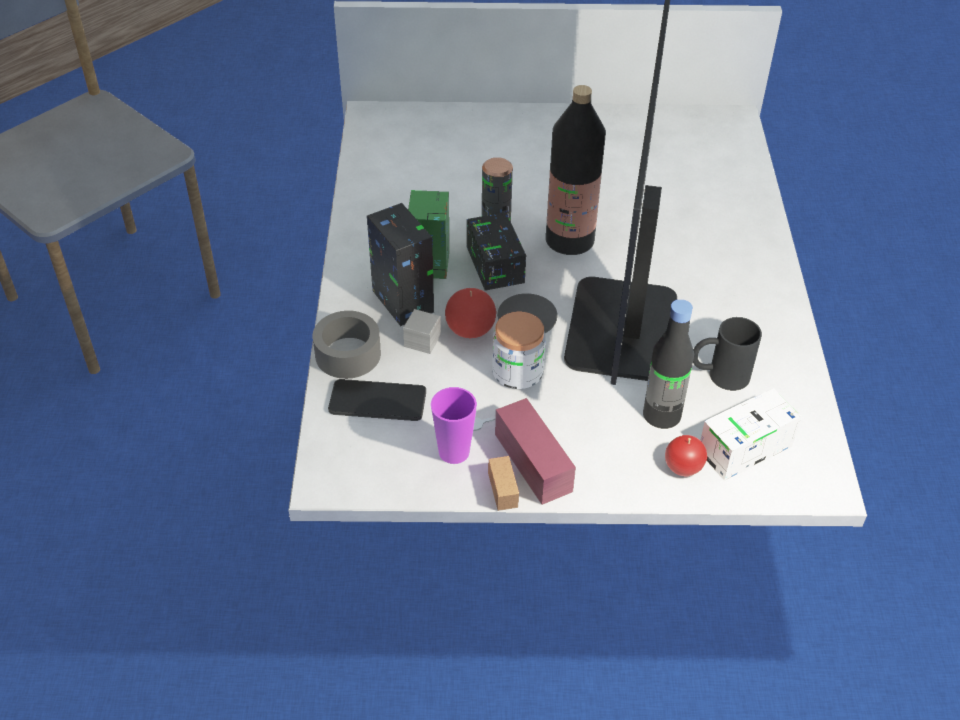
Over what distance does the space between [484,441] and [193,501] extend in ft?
3.740

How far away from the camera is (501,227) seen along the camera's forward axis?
2028mm

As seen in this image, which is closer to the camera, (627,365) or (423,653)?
(627,365)

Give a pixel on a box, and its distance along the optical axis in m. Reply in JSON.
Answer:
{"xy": [749, 433], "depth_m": 1.707}

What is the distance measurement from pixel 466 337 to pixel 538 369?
144 mm

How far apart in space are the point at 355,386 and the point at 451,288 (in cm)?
27.6

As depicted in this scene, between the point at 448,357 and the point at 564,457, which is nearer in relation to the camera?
the point at 564,457

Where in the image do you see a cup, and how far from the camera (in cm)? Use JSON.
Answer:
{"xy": [453, 431], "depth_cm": 168.9}

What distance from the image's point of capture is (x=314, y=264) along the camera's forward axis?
325.0cm

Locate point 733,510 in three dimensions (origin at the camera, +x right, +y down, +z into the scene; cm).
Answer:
(36.5, 21.7, 170.2)

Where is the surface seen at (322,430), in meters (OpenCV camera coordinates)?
(-0.240, 0.107, 1.799)

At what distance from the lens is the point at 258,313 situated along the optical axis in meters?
3.116

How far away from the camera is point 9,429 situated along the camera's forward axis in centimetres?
283.6

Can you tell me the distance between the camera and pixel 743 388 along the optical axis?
1.865 metres

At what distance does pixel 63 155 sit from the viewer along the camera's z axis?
2824 mm

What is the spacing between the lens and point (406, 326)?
1.889 meters

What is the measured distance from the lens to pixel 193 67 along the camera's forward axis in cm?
391.0

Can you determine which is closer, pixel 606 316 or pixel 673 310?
pixel 673 310

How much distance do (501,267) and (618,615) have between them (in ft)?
2.962
